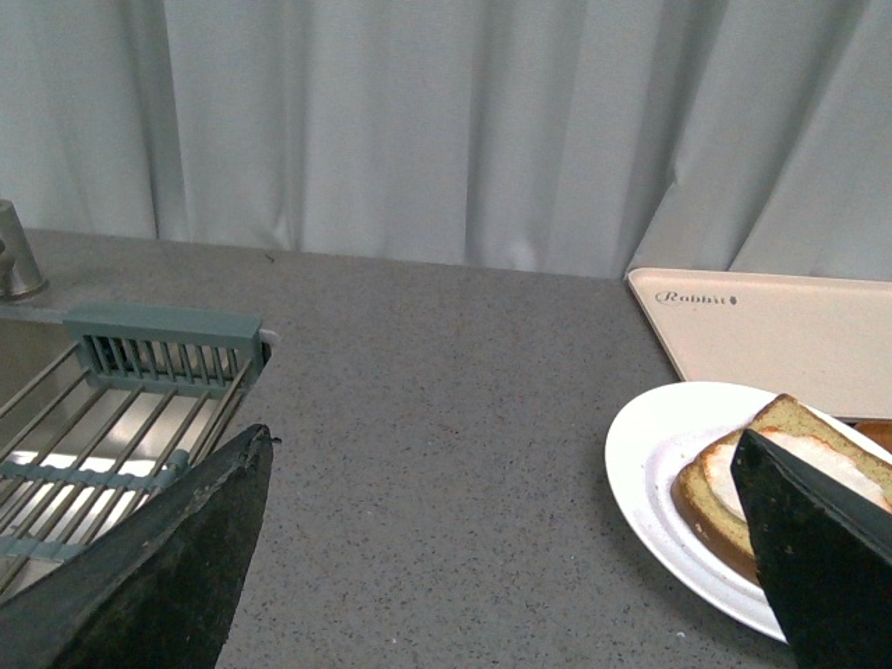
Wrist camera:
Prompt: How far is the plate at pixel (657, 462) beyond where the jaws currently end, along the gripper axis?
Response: about 235mm

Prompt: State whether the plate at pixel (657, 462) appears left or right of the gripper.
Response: right

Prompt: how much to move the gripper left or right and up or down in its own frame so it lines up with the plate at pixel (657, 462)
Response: right 148mm, then down 218mm

